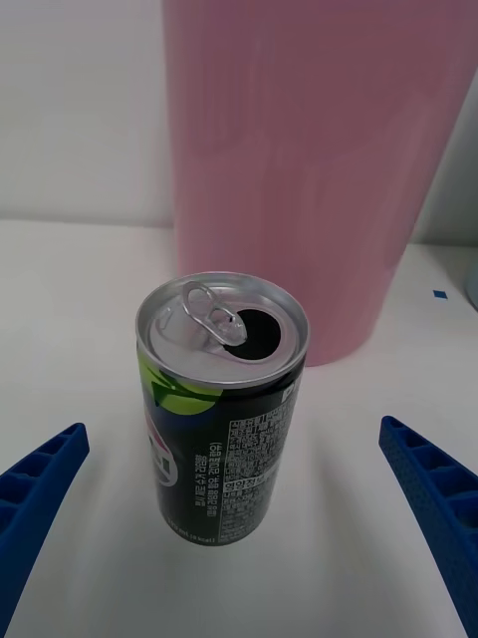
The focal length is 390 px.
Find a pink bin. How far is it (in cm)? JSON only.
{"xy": [318, 154], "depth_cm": 16.9}
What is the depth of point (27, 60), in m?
0.31
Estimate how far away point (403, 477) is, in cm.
12.6
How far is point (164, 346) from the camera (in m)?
0.11
